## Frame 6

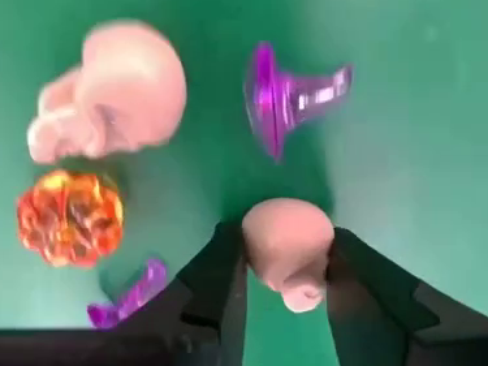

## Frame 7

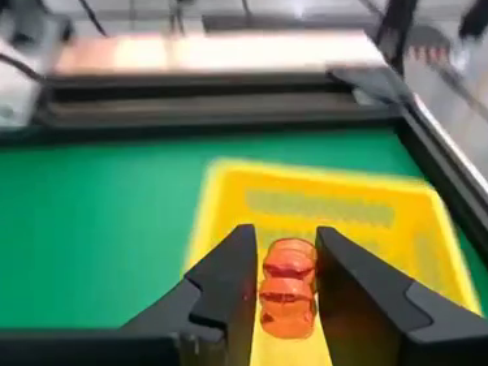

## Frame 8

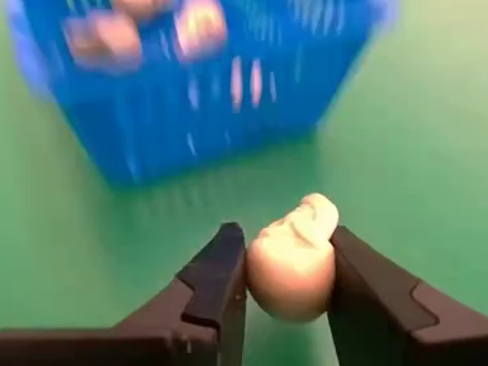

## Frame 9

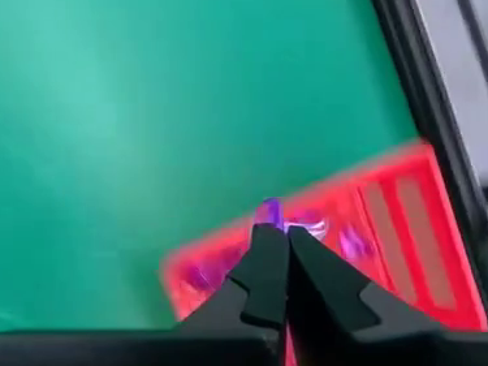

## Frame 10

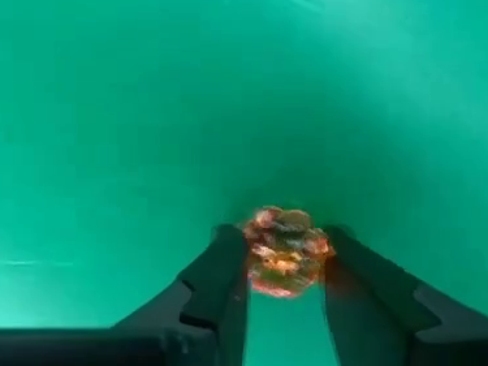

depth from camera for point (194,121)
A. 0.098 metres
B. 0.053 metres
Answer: A
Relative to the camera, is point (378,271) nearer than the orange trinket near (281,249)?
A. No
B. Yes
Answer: B
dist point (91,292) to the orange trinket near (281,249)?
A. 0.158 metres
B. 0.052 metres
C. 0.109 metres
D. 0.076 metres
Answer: B
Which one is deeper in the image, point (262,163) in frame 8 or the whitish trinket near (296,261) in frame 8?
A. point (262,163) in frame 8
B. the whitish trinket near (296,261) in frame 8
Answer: A
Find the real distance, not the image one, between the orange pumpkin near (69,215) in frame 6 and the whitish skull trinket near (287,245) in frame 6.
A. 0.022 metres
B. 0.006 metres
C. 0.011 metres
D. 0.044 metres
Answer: D
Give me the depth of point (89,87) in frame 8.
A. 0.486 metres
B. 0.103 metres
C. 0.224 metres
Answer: B
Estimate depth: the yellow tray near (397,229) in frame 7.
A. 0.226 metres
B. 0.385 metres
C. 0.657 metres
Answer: A
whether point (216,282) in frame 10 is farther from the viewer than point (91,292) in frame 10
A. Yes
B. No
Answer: B
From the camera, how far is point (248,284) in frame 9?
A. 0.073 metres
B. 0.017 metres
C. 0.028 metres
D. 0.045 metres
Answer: A
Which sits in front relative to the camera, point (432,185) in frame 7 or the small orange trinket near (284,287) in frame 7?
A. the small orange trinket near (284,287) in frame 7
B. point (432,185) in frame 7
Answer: A
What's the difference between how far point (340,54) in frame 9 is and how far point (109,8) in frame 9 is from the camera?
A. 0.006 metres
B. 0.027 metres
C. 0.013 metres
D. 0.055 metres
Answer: D
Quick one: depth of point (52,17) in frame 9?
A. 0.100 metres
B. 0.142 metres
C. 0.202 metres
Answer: C
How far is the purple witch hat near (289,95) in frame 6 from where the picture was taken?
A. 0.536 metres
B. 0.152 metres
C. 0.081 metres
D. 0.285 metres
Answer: C
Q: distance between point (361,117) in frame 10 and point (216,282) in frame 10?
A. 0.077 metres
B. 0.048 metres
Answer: B
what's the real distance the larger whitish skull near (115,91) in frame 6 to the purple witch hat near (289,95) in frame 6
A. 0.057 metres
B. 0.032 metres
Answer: B
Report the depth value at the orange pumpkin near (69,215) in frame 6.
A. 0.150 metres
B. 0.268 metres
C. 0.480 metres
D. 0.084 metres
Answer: D
